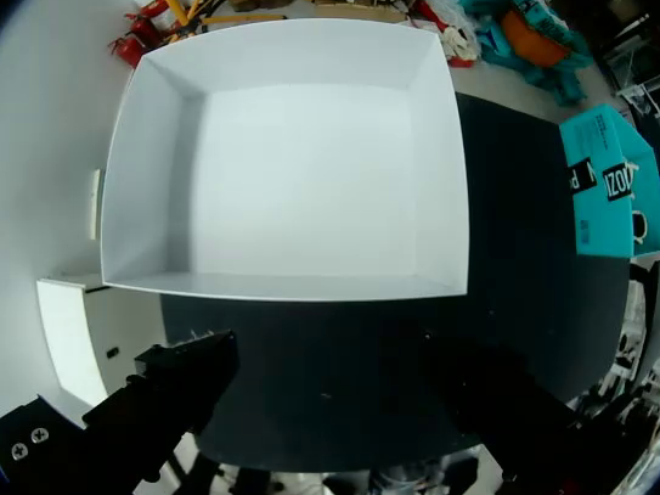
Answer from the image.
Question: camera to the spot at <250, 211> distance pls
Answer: The camera is 34.1 cm from the spot at <250, 211>.

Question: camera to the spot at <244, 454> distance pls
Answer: The camera is 34.9 cm from the spot at <244, 454>.

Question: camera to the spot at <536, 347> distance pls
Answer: The camera is 35.4 cm from the spot at <536, 347>.

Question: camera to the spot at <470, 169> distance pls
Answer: The camera is 34.5 cm from the spot at <470, 169>.

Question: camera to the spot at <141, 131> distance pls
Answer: The camera is 24.9 cm from the spot at <141, 131>.

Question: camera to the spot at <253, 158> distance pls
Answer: The camera is 33.9 cm from the spot at <253, 158>.

